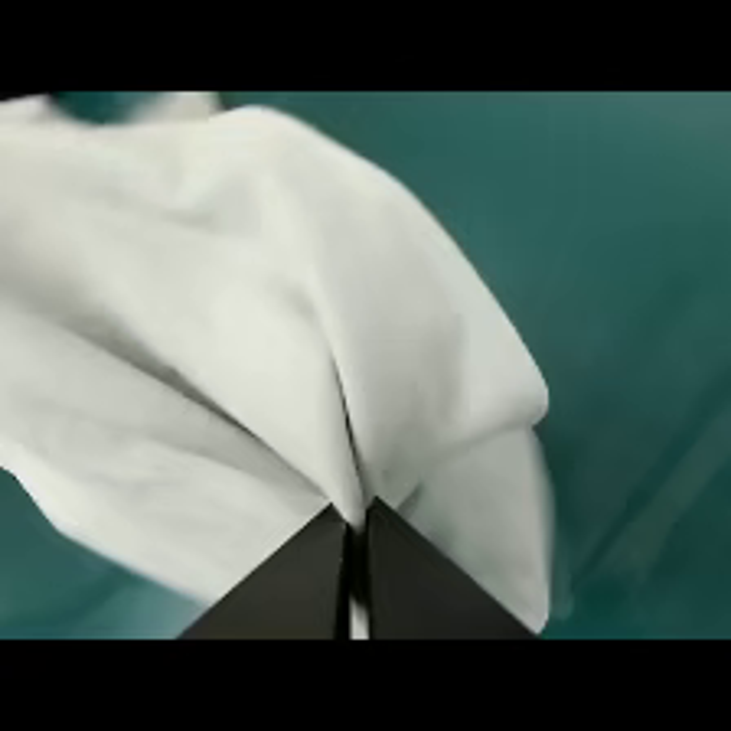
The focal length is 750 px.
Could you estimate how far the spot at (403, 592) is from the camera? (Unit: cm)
It's 11.7 cm away.

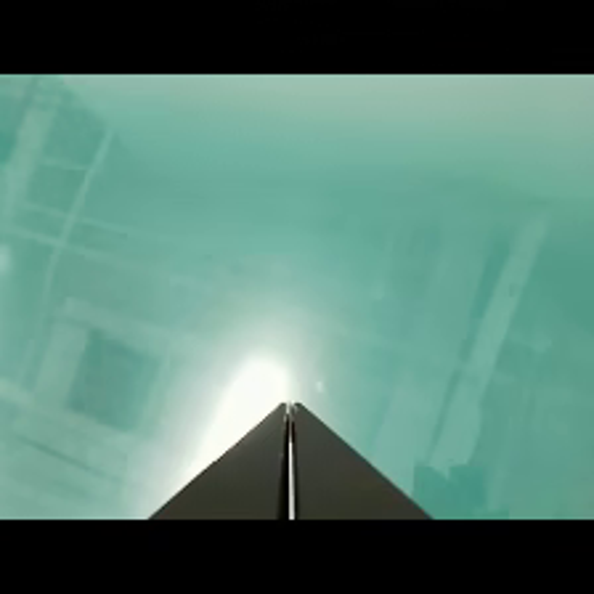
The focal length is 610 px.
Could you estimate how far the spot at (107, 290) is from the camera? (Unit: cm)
It's 44.2 cm away.

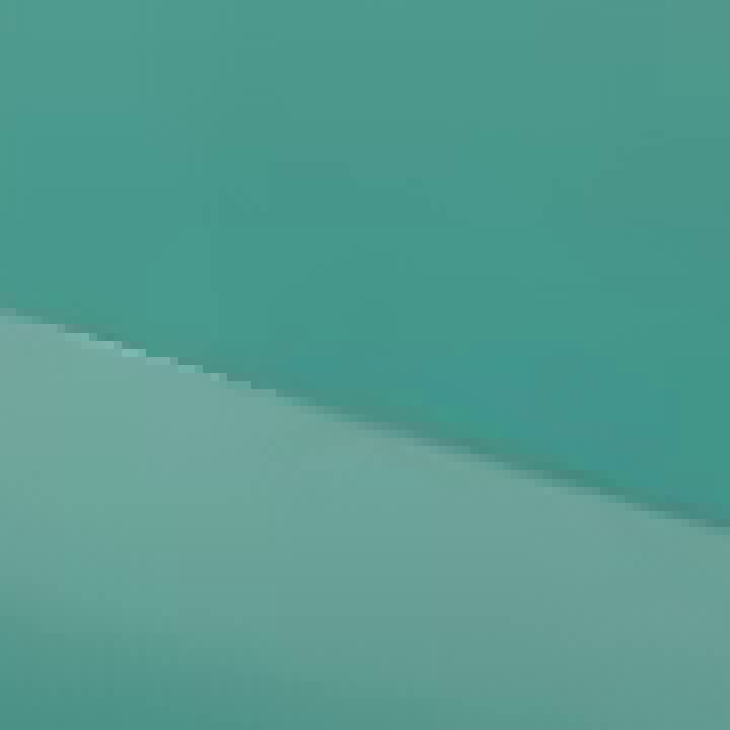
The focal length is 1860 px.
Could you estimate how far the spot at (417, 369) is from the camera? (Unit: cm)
It's 68.9 cm away.

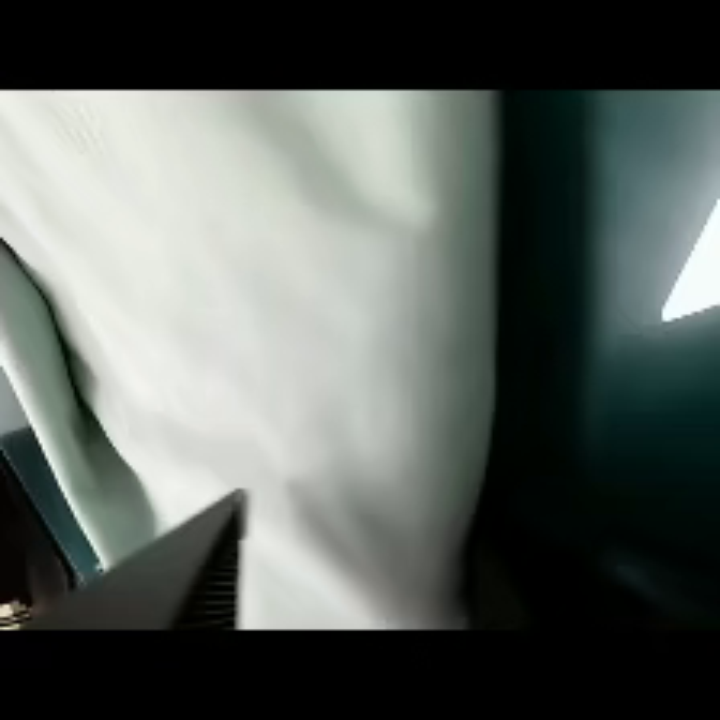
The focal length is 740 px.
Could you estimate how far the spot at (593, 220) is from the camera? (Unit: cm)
It's 9.6 cm away.

